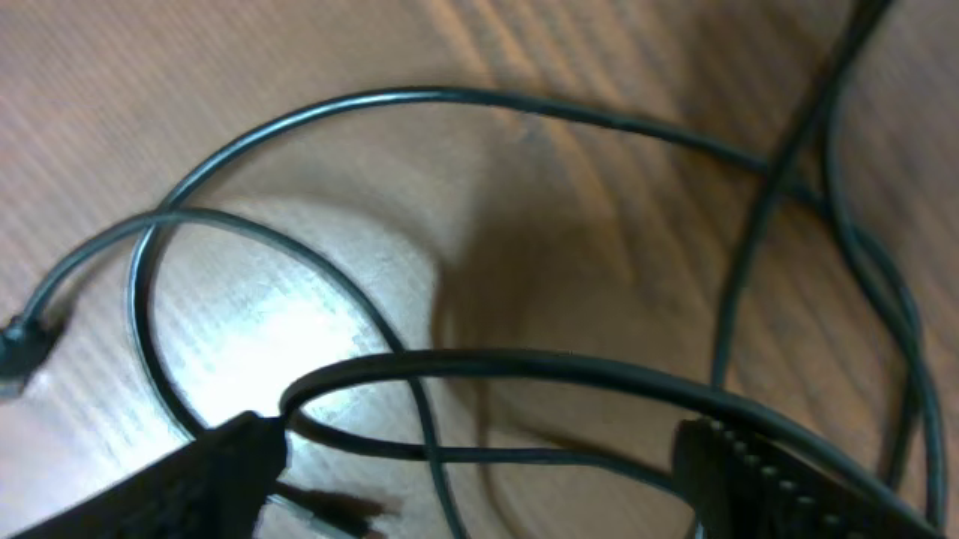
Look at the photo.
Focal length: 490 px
Where along the depth axis is the small plug near (27, 339), counting from the camera? In m, please. Return JSON.

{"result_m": 0.161}

Lateral shift needed to align the end effector with the small plug near (27, 339)? In m, please. Return JSON. Use signs: + is left.

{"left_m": 0.151}

